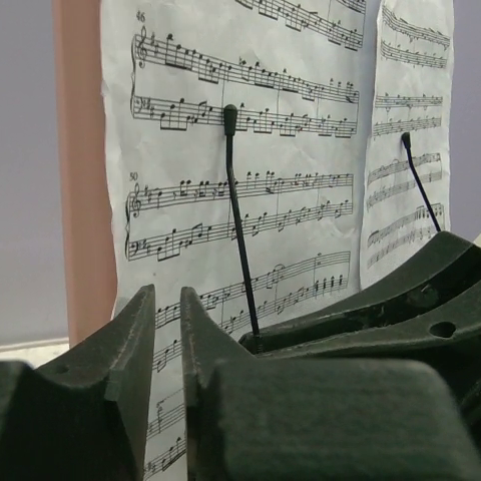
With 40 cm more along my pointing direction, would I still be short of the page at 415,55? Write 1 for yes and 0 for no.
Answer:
0
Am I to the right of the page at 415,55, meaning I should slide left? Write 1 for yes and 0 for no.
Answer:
0
